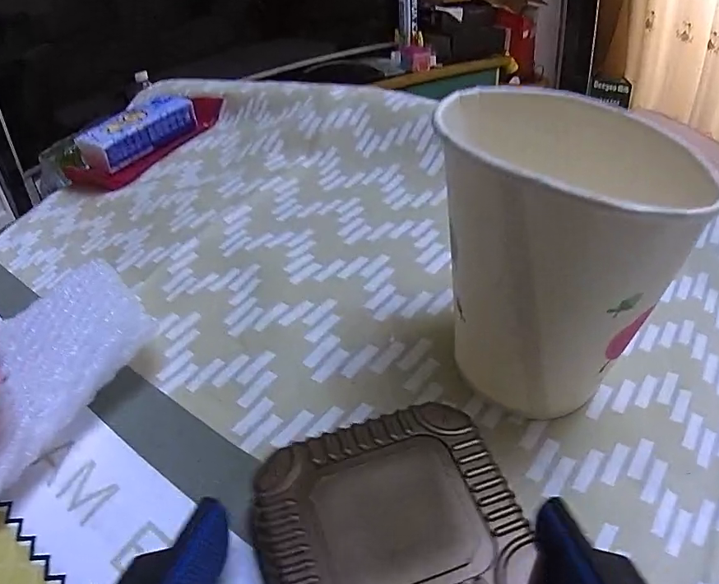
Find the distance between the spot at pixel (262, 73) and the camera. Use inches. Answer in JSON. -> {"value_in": 60.9}
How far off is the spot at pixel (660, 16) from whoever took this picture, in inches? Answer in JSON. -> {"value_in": 76.3}
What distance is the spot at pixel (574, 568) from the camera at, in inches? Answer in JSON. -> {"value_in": 3.2}
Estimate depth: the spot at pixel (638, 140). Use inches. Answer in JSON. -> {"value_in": 4.9}
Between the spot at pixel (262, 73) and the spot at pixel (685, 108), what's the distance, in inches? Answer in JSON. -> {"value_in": 79.7}
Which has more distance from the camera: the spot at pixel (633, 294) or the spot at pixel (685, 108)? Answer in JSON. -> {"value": "spot at pixel (685, 108)"}
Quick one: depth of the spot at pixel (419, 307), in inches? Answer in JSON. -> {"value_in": 7.6}
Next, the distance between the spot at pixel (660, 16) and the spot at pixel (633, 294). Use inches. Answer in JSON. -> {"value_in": 107.0}
